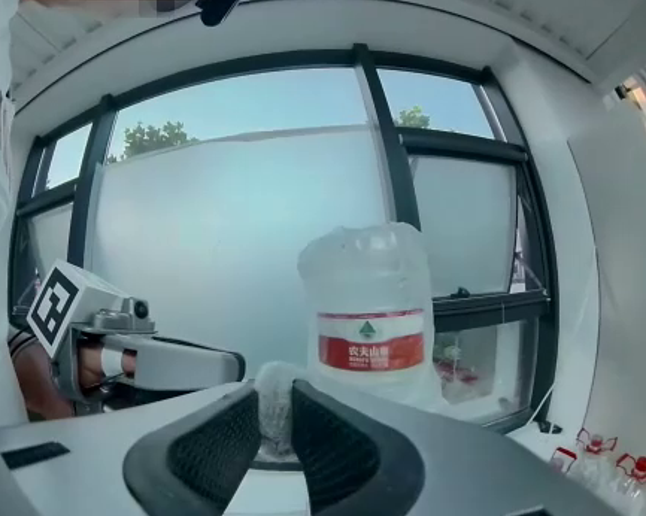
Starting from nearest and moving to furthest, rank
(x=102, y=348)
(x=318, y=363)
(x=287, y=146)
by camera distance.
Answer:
(x=102, y=348) → (x=318, y=363) → (x=287, y=146)

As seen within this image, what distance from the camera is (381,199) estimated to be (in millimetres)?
1049

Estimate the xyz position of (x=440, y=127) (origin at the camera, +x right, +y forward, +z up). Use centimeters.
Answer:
(73.2, 123.6, 77.7)

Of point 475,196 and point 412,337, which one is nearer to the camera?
point 412,337

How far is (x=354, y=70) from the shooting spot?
1.166 metres

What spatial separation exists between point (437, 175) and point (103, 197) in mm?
1884

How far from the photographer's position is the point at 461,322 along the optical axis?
0.942 m

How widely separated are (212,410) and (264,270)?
0.916 meters

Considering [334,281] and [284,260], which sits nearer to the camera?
[334,281]

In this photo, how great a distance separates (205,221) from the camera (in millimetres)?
959

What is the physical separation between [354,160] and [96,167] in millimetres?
1535

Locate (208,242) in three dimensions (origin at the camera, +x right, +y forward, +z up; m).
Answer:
(-0.525, 0.948, 0.077)

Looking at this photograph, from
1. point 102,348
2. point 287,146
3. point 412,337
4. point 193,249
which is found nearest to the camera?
point 102,348

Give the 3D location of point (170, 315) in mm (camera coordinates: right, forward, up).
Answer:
(-712, 887, -273)

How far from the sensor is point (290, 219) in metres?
0.993

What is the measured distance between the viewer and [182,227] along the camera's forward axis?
3.106 feet

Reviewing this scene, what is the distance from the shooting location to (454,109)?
4.172ft

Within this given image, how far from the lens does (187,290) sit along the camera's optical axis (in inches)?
35.86

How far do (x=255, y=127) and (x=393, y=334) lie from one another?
1.161 meters

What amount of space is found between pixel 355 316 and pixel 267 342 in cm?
66.8

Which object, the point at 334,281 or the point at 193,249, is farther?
the point at 193,249

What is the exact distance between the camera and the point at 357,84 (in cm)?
116.1

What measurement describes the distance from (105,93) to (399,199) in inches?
78.74
